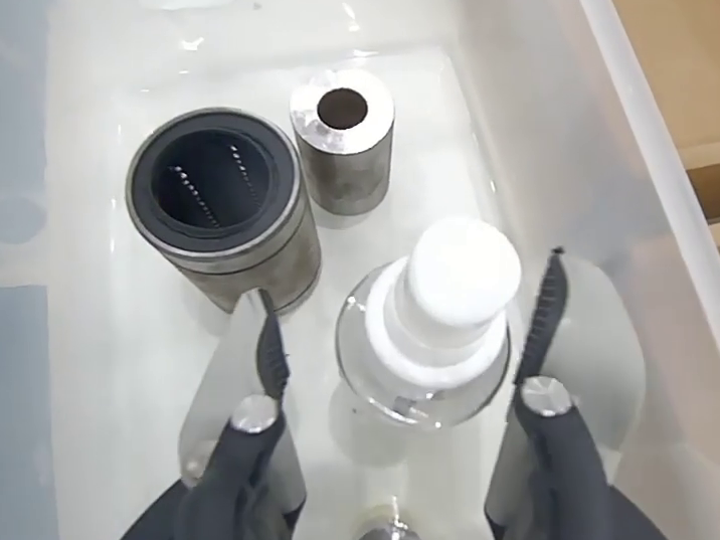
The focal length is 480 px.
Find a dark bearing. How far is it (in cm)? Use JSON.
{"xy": [220, 200], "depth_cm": 17.0}
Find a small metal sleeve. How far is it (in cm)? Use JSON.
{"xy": [346, 142], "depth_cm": 17.1}
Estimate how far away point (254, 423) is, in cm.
8.6
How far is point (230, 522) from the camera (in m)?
0.069
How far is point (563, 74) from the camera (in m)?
0.156
